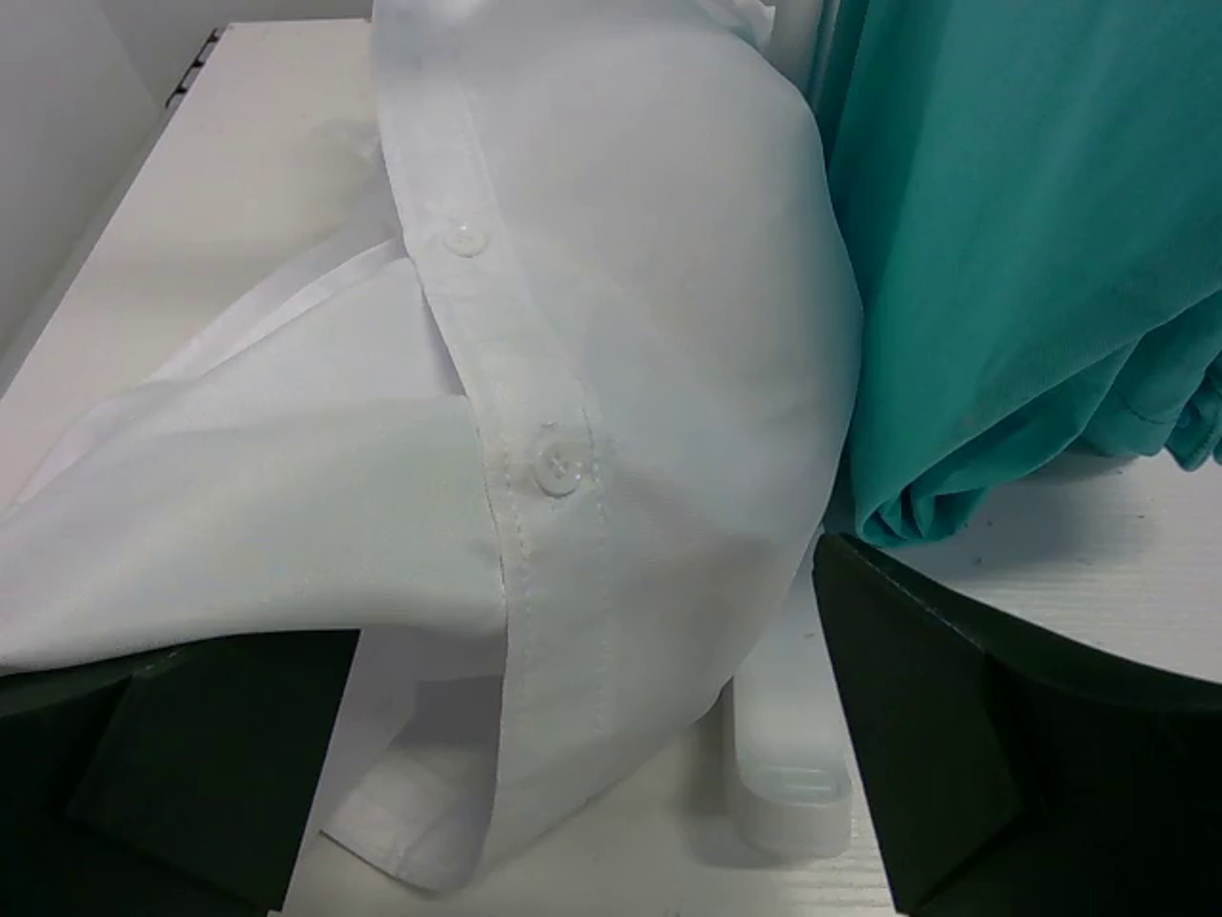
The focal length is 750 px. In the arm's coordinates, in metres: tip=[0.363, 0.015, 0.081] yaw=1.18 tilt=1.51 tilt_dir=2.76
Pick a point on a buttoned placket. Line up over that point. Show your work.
Buttoned placket: at (545, 459)
Spot straight below the gripper: (586, 550)
Offset right in the picture ≈ -0.005 m
Offset up in the picture ≈ 0.001 m
Picture right, in the arm's axes = (cos(yaw), sin(yaw)) = (cos(1.18), sin(1.18)) = (0.381, 0.925)
Picture up, in the arm's axes = (-sin(yaw), cos(yaw)) = (-0.925, 0.381)
Move = offset right × picture right + offset up × picture up = -0.005 × (0.381, 0.925) + 0.001 × (-0.925, 0.381) = (-0.003, -0.004) m
Target = tip + move = (0.363, 0.015) + (-0.003, -0.004) = (0.360, 0.011) m
Length of the move = √((-0.003)² + (-0.004)²) = 0.005 m
Already lined up (within 0.02 m)? 0.005 < 0.02, so yes
